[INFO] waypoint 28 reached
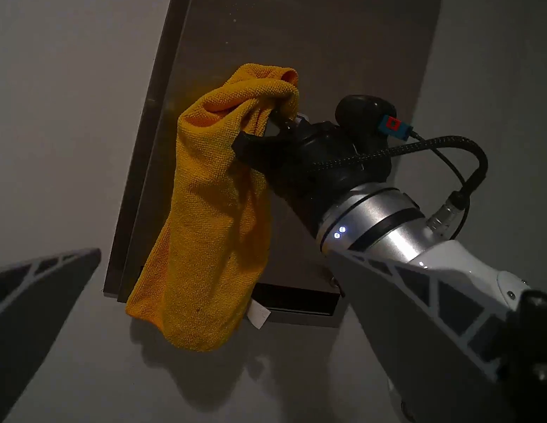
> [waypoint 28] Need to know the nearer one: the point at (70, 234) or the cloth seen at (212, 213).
Looks like the cloth seen at (212, 213).
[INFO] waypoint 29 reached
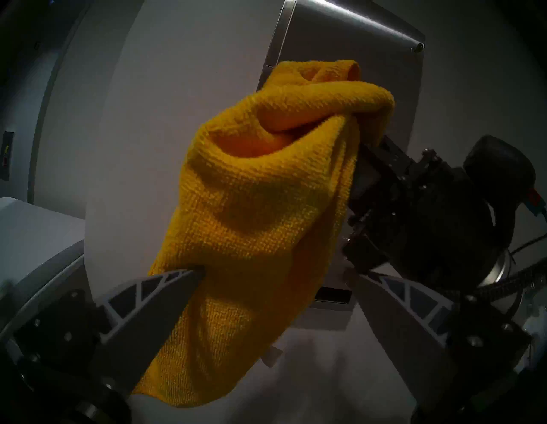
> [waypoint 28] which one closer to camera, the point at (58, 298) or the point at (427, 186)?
The closer one is the point at (58, 298).
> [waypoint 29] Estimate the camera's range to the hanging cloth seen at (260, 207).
3.8 inches, roughly.
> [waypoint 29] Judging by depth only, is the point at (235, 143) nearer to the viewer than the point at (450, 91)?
yes
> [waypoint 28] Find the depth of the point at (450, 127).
It's roughly 21.0 inches from the lens.
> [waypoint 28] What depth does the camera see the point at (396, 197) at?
It's 9.9 inches away.
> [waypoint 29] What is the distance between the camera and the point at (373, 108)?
Close to 4.2 inches.
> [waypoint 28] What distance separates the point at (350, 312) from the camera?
The camera is 22.5 inches from the point at (350, 312).
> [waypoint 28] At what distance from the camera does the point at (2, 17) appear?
Its depth is about 11.2 inches.
